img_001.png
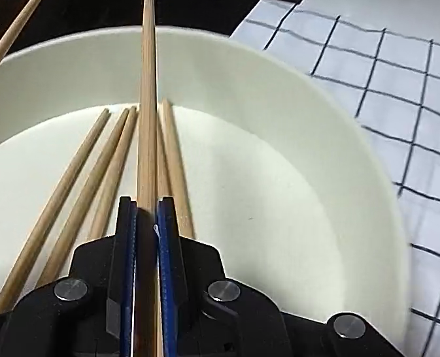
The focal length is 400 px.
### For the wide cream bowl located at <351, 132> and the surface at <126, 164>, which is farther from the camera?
surface at <126, 164>

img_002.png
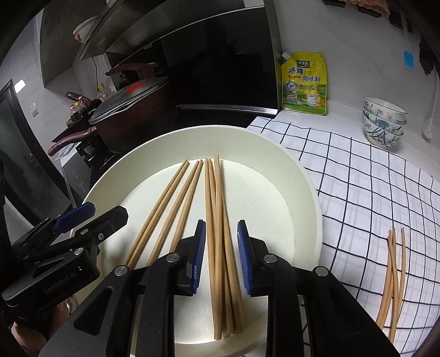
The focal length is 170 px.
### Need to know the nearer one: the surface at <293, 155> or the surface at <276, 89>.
surface at <293, 155>

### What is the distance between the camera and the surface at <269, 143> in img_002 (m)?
0.188

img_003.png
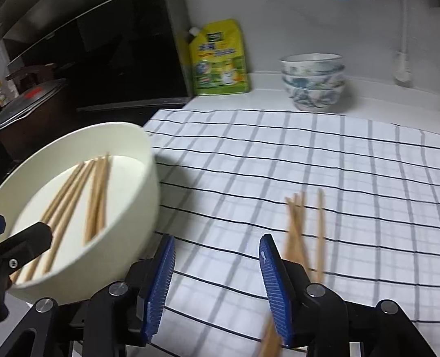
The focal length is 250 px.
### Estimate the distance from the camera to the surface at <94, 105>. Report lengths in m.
0.691

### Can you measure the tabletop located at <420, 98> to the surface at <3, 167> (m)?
1.116

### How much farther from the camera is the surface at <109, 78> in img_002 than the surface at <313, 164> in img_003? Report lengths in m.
0.353

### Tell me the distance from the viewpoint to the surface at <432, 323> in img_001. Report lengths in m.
0.191

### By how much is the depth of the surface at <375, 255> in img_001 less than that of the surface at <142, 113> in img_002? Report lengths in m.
0.093

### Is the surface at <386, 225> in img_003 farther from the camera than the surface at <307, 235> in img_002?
yep

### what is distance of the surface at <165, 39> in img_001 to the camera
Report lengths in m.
0.235

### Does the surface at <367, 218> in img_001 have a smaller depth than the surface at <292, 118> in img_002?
yep

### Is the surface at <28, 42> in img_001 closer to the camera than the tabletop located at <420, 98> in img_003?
yep

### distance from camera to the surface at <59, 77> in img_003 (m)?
0.661

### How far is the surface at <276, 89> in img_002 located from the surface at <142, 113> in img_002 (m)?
0.318

